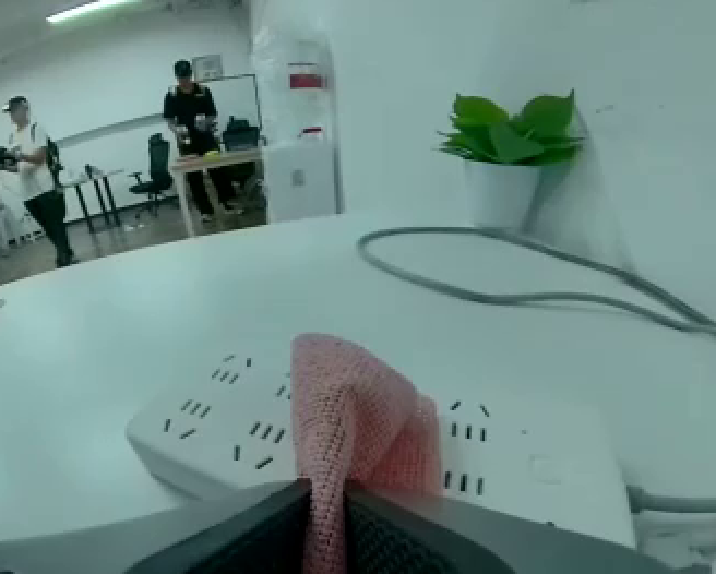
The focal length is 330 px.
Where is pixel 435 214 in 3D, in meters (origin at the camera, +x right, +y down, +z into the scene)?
(0.124, -0.116, 0.521)

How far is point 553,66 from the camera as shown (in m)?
0.359

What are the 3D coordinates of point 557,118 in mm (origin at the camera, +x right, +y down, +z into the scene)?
(237, -203, 345)

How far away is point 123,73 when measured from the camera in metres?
3.609

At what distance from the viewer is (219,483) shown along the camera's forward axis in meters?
0.114

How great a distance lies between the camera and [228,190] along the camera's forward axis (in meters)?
3.396

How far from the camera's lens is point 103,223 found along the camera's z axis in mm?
4136

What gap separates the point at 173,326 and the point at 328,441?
0.746 ft

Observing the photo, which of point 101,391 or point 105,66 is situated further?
point 105,66

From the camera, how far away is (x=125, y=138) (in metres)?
3.972

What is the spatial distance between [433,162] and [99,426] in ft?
2.364

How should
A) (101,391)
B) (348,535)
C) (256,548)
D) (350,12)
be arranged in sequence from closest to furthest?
(256,548) < (348,535) < (101,391) < (350,12)

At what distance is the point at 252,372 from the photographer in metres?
0.172

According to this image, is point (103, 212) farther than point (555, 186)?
Yes

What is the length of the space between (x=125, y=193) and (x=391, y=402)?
18.275 feet

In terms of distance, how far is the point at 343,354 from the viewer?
122mm

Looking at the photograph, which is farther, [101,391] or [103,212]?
[103,212]

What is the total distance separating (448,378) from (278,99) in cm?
139.4

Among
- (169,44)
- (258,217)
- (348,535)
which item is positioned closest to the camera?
(348,535)

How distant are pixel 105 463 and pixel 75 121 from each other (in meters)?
5.759

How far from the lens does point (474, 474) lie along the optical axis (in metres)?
0.114

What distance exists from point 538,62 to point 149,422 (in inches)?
22.21

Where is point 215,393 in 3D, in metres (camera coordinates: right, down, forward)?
(-0.074, 0.055, 0.157)
